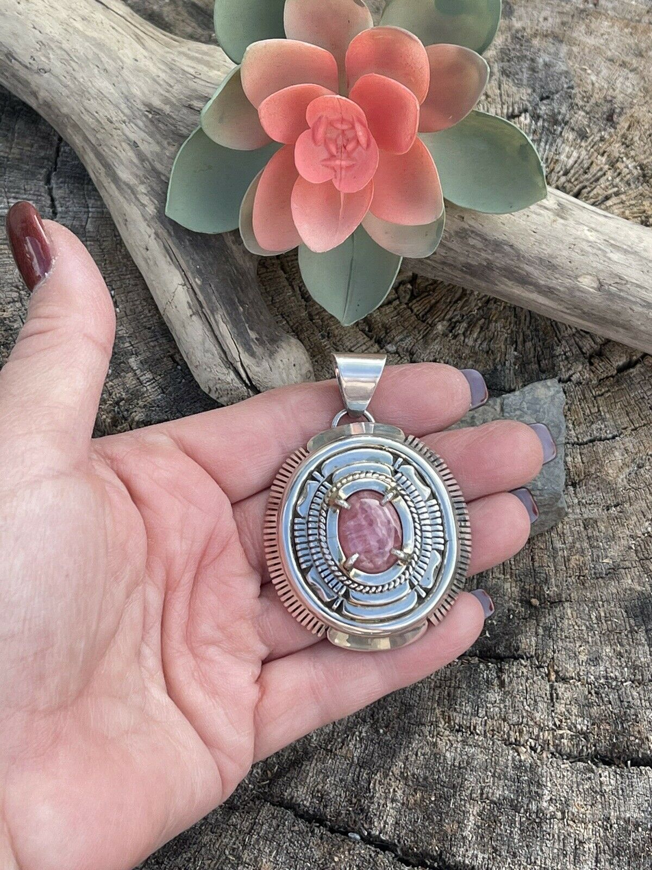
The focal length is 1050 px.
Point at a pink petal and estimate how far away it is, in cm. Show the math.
Pixel: (276, 204)
Edge pixels: (272, 250), (282, 148)
Size in the image = √((282 - 272)² + (250 - 148)²) = 102 px
Actual size ≈ 2.4 cm
Depth = focal length × actual size / size in the image = 1050 × 2.4 / 102 = 24.7 cm
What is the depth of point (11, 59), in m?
0.259
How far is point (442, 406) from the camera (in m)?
0.277
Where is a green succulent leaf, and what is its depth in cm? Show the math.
Pixel: (487, 165)
Edge pixels: (420, 133), (546, 195)
Size in the image = √((546 - 420)² + (195 - 133)²) = 140 px
Actual size ≈ 3.3 cm
Depth = focal length × actual size / size in the image = 1050 × 3.3 / 140 = 24.8 cm
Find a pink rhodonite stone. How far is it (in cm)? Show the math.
Pixel: (369, 532)
Edge pixels: (361, 490), (378, 573)
Size in the image = √((378 - 361)² + (573 - 490)²) = 85 px
Actual size ≈ 2.1 cm
Depth = focal length × actual size / size in the image = 1050 × 2.1 / 85 = 25.9 cm
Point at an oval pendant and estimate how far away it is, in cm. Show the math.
Pixel: (366, 526)
Edge pixels: (350, 354), (376, 649)
Size in the image = √((376 - 350)² + (649 - 354)²) = 296 px
Actual size ≈ 7.5 cm
Depth = focal length × actual size / size in the image = 1050 × 7.5 / 296 = 26.6 cm
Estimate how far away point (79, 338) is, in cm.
23.1
